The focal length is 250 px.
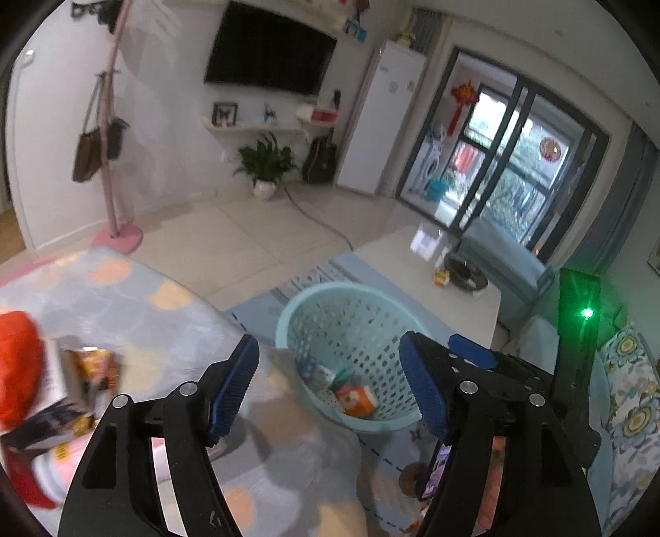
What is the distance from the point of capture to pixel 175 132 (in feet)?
4.099

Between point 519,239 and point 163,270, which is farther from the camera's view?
point 519,239

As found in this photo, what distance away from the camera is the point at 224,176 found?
1.802 m

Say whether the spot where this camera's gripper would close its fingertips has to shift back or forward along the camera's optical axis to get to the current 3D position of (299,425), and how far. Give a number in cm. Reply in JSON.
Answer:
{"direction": "forward", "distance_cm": 4.5}

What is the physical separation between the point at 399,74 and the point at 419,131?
0.799 metres

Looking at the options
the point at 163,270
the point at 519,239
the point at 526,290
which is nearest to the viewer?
the point at 163,270

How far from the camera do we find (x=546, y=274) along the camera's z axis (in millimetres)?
1295

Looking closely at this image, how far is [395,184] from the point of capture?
2.947 m

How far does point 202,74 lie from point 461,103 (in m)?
3.779

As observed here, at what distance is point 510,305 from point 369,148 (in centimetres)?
198.8

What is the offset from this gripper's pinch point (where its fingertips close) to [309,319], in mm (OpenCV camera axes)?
(-37, 50, 328)

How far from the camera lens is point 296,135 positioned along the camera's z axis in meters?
2.085

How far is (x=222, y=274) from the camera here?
128.2 cm

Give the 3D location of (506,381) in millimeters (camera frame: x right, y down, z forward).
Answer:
(66, 40, 71)

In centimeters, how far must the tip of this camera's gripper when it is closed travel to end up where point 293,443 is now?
10.4

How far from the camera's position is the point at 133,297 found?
20.3cm

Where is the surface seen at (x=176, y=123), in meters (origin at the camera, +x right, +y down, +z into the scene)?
(-0.998, -0.973, 1.212)

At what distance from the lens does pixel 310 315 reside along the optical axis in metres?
0.456

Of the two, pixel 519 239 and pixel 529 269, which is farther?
pixel 519 239

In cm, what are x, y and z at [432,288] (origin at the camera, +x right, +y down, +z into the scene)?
(43.2, 6.3, 100.9)

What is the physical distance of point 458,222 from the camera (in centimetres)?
274.3

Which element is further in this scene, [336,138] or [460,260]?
[336,138]

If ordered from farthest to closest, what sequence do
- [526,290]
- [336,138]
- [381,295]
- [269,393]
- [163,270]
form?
[336,138] → [526,290] → [163,270] → [381,295] → [269,393]

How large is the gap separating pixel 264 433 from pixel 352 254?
0.895 meters

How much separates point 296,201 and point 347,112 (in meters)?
1.211

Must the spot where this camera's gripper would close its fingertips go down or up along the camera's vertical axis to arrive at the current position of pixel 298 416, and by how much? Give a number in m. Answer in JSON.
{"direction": "down", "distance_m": 0.081}

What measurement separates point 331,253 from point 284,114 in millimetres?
1279
